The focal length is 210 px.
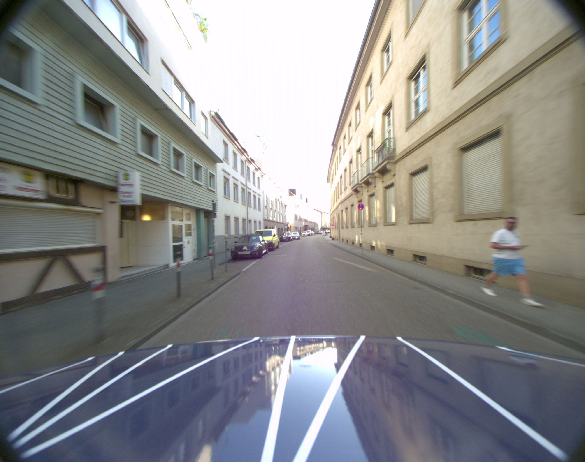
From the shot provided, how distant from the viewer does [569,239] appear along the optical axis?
369 centimetres

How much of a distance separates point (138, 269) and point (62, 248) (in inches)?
164

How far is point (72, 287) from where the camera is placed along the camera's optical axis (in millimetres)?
5142

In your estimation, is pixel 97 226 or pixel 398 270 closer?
pixel 97 226

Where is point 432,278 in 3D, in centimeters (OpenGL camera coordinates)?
(508, -167, -752)

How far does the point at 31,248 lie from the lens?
4444 millimetres

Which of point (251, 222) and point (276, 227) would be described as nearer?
point (251, 222)

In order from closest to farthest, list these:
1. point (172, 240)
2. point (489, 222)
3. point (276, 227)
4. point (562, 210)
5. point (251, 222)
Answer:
point (562, 210), point (489, 222), point (172, 240), point (251, 222), point (276, 227)

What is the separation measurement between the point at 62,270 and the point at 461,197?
426 inches

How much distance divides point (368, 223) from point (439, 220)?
7.61m

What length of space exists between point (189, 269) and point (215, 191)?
238 inches

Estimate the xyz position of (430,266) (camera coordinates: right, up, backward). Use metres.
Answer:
(5.09, -1.22, -7.66)

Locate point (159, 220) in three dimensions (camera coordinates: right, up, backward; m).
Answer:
(-6.01, 0.55, -9.22)

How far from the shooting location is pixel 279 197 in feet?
139

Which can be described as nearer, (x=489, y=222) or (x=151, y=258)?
(x=489, y=222)

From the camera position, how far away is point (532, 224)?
4266 mm

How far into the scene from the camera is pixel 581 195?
11.5 ft

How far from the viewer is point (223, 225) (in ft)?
51.3

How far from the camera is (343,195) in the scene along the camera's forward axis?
23866mm

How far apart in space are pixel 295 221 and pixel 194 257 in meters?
52.6

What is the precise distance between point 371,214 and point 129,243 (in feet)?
45.5

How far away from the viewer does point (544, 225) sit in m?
4.06

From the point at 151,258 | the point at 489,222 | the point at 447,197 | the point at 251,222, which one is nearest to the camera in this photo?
the point at 489,222
